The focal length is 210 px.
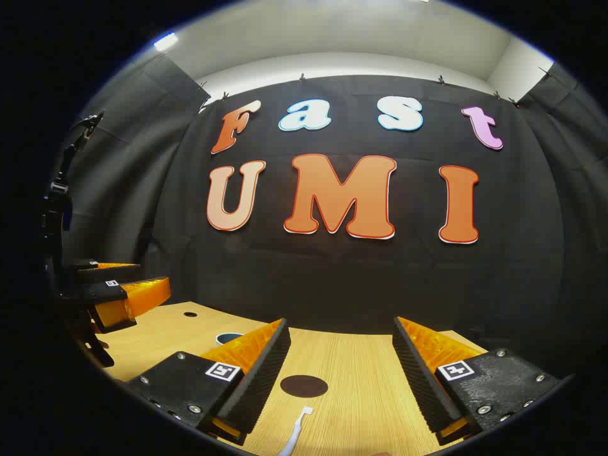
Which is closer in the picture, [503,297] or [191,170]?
[503,297]

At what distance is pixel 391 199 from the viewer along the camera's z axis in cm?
58.9

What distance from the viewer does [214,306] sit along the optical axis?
30.21 inches

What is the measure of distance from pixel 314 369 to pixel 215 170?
3.159ft

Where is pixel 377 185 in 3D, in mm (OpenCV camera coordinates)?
(232, -159, 606)

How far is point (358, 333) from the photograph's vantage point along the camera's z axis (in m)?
0.573

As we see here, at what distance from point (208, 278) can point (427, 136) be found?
1087 millimetres

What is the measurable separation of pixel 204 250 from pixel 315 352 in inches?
25.89

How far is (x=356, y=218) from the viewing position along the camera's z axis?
62.1cm

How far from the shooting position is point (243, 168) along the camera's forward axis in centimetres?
81.1

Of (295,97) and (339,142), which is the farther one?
(295,97)

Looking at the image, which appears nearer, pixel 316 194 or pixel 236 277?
pixel 316 194

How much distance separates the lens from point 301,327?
0.638 m

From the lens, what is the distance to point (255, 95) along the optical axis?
2.927 feet

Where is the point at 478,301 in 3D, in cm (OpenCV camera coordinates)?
(57.1, 28.5, 44.4)

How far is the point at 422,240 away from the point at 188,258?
0.973 meters

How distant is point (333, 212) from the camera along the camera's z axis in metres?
0.651

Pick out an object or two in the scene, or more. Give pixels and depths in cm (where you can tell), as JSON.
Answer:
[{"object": "white toothbrush", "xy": [296, 432]}, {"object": "dark round coaster", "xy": [304, 386], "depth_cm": 28.5}]
